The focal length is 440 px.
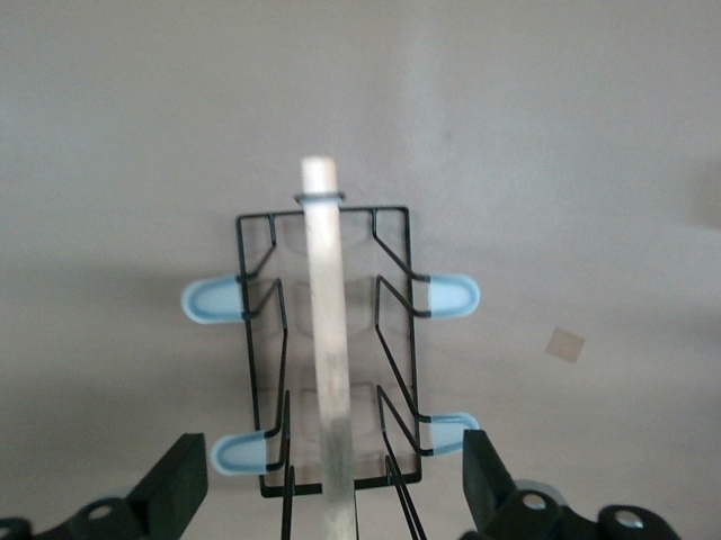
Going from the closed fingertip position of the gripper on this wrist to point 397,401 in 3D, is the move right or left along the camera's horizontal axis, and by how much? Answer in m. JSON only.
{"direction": "right", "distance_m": 0.038}

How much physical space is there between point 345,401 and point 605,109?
313mm

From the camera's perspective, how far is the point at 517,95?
1.128 ft

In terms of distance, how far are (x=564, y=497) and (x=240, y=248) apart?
352 mm

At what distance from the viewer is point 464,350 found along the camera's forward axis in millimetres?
362

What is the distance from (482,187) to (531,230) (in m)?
0.054

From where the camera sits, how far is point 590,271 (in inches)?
14.30

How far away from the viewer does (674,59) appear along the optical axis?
13.78 inches

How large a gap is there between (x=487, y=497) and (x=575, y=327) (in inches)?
11.36

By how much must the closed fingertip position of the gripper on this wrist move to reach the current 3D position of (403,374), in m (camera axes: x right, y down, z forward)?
(0.043, 0.019, 0.195)

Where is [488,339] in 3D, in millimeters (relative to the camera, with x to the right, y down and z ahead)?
(103, 53, 362)

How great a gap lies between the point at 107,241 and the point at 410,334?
0.247m

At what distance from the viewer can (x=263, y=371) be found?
0.350m

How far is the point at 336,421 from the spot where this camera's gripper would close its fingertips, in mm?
55

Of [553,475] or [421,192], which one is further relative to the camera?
[553,475]

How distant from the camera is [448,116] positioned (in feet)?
1.121

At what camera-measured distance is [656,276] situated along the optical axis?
368 millimetres

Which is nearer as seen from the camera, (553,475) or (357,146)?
(357,146)

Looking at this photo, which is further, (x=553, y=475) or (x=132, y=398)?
(x=553, y=475)

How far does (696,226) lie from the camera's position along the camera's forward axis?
366 mm

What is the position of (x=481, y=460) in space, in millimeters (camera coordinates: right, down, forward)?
(34, 54, 127)

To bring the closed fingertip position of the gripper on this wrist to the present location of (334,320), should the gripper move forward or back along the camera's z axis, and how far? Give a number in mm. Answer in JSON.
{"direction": "forward", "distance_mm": 50}

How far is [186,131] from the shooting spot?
12.92 inches

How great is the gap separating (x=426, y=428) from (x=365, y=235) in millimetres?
169

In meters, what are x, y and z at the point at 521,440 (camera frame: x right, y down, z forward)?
(0.135, 0.143, 0.373)
